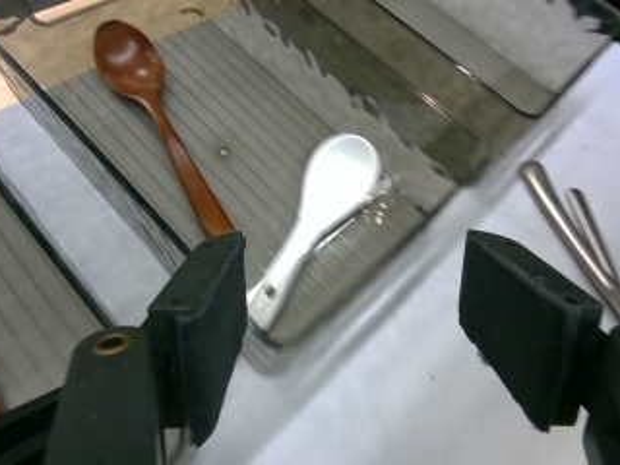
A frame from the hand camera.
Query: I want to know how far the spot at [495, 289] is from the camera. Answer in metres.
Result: 0.085
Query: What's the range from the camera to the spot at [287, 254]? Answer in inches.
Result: 9.4
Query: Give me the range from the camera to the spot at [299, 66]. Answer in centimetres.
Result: 32.5
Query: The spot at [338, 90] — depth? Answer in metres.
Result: 0.321
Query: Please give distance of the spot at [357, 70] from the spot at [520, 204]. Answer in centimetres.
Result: 16.2
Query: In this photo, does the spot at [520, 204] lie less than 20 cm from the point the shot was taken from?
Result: no
